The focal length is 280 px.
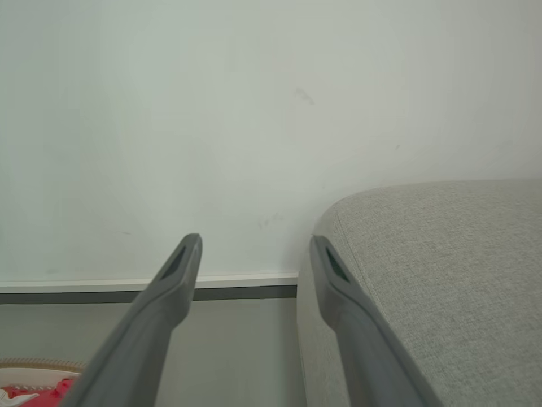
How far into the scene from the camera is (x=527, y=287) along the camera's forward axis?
0.598ft

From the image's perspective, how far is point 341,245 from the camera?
288 millimetres

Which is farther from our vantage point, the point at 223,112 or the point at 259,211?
the point at 259,211

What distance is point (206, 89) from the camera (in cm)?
41.7

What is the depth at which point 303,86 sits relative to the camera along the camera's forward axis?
1.385ft

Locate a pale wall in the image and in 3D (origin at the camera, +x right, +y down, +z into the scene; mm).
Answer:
[181, 113], at (-141, -141, 431)

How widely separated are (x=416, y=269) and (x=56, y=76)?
52.9 cm

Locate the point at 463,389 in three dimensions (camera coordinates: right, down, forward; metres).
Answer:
(0.107, 0.102, 0.143)

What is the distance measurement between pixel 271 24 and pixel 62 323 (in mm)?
706

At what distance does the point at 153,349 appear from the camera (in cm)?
6.5

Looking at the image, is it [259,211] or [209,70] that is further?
[259,211]

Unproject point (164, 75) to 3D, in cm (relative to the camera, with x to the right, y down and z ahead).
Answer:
(-15.8, -18.7, 40.5)

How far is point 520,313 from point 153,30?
0.490 meters

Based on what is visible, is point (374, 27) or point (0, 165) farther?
point (0, 165)

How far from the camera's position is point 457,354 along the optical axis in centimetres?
15.8

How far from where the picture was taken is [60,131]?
1.422 feet

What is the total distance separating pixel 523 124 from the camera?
0.459 meters

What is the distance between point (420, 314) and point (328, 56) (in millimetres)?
359
